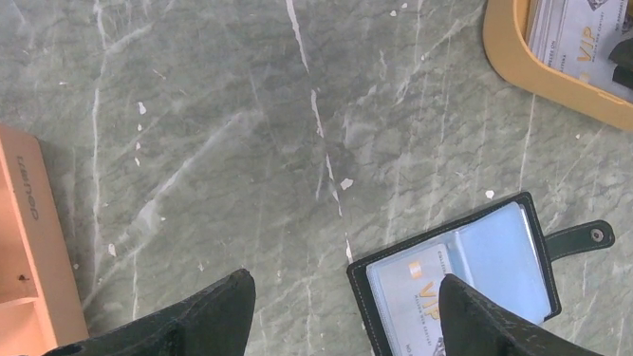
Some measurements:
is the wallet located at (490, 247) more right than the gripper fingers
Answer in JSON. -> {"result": true}
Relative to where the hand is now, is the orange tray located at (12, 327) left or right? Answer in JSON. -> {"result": "left"}
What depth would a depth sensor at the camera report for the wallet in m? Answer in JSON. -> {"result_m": 0.30}
